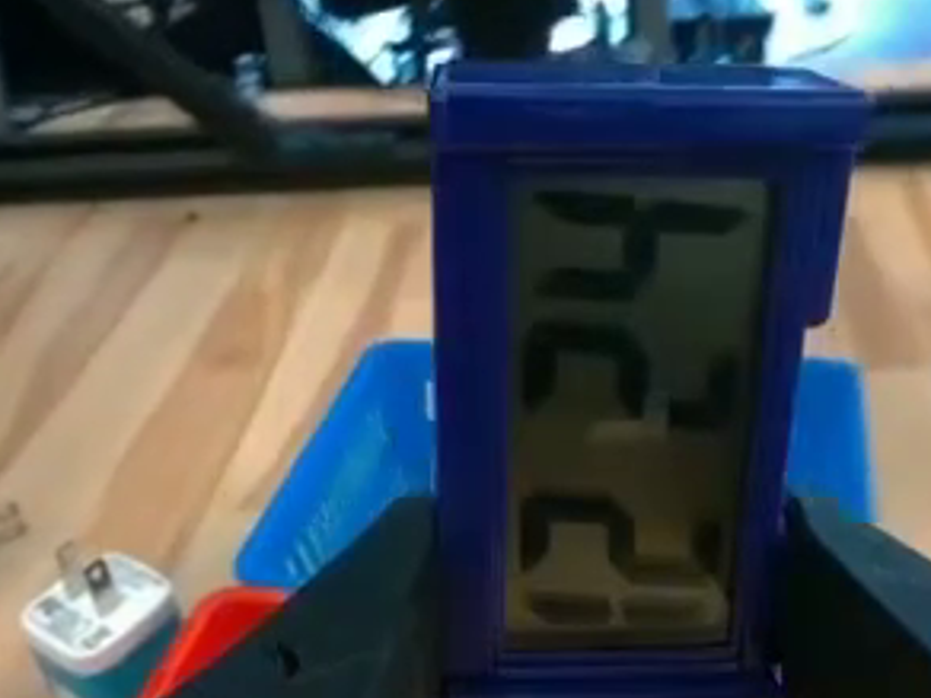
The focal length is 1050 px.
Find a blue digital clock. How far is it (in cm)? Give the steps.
Pixel: (642, 186)
Edges: (438, 398), (792, 398)
Span in pixels = 792 − 438 = 354 px
Physical span ≈ 3.0 cm
Distance from the camera = focal length × physical span / span in pixels = 1050 × 3.0 / 354 = 8.9 cm
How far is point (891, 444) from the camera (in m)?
0.366
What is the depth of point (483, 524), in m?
0.092
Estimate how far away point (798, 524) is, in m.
0.096
